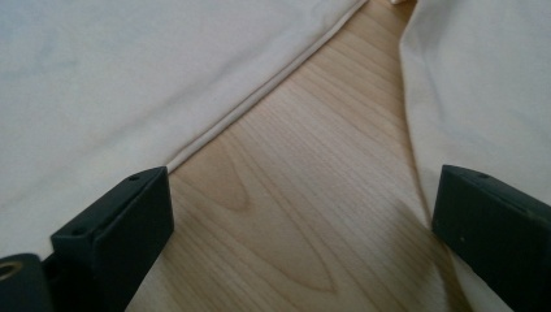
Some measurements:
Relative to the camera, the sleeve at (481,85) sits at a depth of 0.131m.
Weighing the point at (133,207) against the point at (43,131) for camera distance, the nearer is the point at (133,207).
The depth of the point at (153,39) exceeds that of the point at (377,170) by 0.024m.
